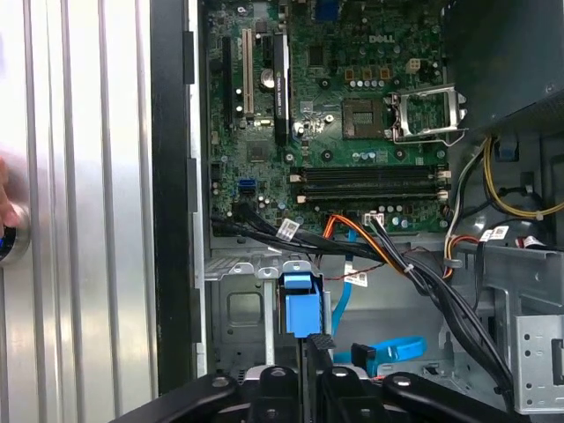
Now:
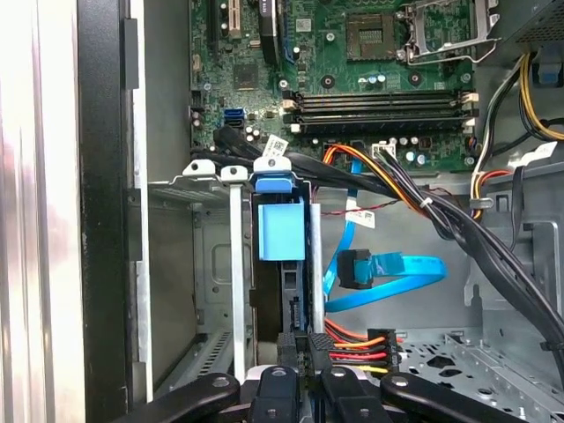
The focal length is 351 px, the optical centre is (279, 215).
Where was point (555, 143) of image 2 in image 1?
[507, 225]
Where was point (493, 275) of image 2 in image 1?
[458, 332]
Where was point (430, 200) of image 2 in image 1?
[412, 266]
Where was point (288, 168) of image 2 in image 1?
[308, 269]
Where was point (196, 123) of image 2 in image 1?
[216, 192]
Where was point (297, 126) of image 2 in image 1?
[302, 198]
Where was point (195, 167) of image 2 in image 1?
[238, 268]
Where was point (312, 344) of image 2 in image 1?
on the gripper
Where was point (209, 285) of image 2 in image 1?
[224, 328]
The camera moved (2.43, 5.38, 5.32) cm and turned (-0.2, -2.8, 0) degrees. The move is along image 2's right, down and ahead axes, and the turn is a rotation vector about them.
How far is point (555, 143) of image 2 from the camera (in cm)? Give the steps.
Same point in image 1: (507, 225)
Lens distortion: small
With the camera's turn undone = (507, 225) rotated by (0.2, 2.8, 0) degrees = (532, 224)
Disparity in y = 224 − 143 = 81 px
Pixels from centre = 224 − 215 = 9 px
Depth = (focal length × move down − pixels from centre × move ahead) / disparity = (351 × 5.38 − 9 × 5.32) / 81 = (1888.38 − 47.88) / 81 = 1840.5 / 81 = 22.7 cm
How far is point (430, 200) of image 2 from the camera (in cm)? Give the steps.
Same point in image 1: (412, 266)
Lens distortion: small
With the camera's turn undone = (412, 266) rotated by (0.2, 2.8, 0) degrees = (432, 266)
Disparity in y = 266 − 200 = 66 px
Pixels from centre = 266 − 215 = 51 px
Depth = (focal length × move down − pixels from centre × move ahead) / disparity = (351 × 5.38 − 51 × 5.32) / 66 = (1888.38 − 271.32) / 66 = 1617.06 / 66 = 24.5 cm
